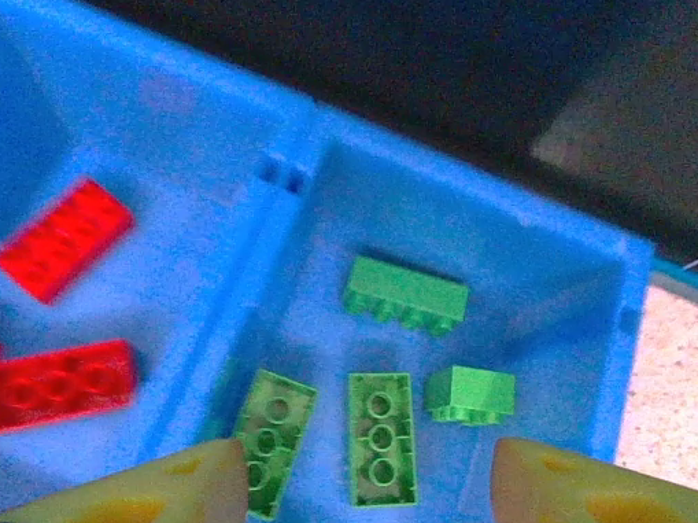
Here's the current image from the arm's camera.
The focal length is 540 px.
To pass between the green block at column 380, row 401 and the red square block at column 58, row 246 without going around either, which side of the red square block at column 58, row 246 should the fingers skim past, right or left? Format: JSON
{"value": "right"}
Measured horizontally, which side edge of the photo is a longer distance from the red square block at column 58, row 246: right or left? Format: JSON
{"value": "right"}
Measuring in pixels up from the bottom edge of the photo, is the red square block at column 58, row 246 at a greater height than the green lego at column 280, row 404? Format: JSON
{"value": "yes"}
